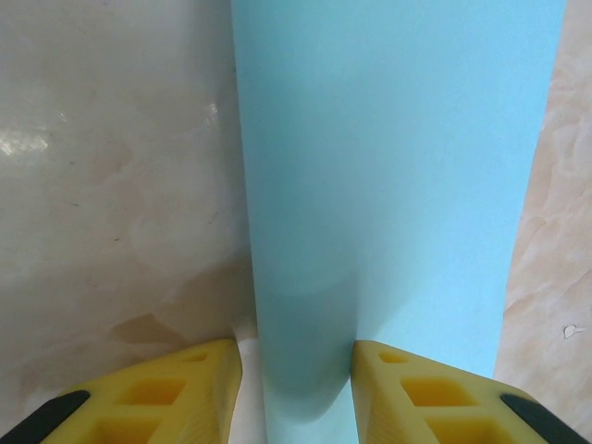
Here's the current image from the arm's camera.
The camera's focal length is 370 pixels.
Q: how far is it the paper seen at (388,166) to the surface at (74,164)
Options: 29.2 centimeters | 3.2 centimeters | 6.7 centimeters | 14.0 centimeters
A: 6.7 centimeters
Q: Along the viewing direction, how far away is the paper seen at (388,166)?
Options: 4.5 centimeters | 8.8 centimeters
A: 8.8 centimeters
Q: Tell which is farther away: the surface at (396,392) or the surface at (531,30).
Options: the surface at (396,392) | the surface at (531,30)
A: the surface at (531,30)
